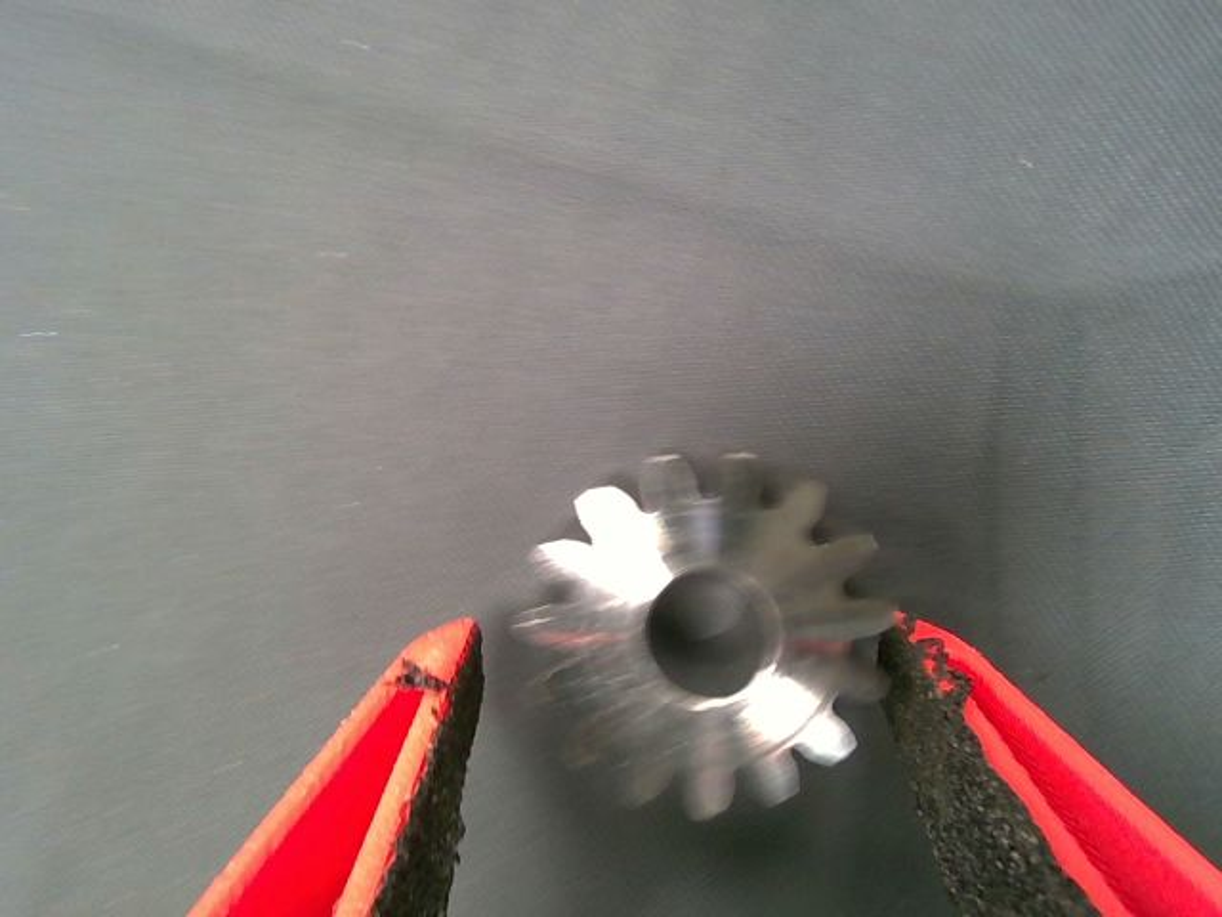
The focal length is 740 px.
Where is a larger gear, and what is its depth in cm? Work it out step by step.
Pixel: (701, 625)
Edges: (646, 463), (781, 798)
Apparent size = √((781 − 646)² + (798 − 463)²) = 361 px
Real size ≈ 4.3 cm
Distance from the camera = focal length × real size / apparent size = 740 × 4.3 / 361 = 8.8 cm
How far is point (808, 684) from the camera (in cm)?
8.4
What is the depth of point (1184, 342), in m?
0.112
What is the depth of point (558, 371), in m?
0.110
